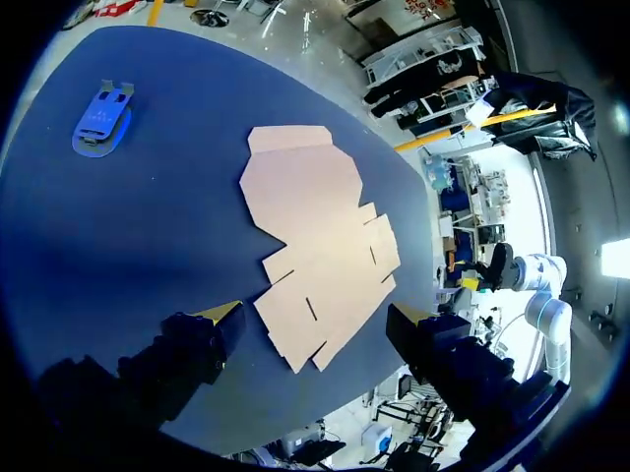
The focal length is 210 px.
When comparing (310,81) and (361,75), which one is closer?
(310,81)

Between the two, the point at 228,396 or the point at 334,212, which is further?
the point at 334,212

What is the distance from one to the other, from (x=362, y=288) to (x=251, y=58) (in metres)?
0.503

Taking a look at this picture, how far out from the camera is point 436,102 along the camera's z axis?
98.74 inches

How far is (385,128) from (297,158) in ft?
8.743

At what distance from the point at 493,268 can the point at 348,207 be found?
0.404 m

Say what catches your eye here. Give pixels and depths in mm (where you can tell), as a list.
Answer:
- box [315,226]: 328 mm
- stand [102,119]

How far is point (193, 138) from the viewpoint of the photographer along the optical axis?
21.1 cm

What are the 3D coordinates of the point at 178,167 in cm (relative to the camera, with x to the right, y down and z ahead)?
(-16.2, -7.4, 19.8)

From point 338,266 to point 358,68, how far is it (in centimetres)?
325.9

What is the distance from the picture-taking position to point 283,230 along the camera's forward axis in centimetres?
28.6

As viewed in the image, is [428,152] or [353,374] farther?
[428,152]

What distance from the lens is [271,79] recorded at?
0.305 meters

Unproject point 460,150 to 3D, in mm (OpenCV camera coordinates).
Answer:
(3091, -1723, 3458)

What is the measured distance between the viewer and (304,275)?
0.302 meters

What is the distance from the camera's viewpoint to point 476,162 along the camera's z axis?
139.08 inches

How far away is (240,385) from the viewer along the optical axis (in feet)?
0.670

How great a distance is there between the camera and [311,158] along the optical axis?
0.346m
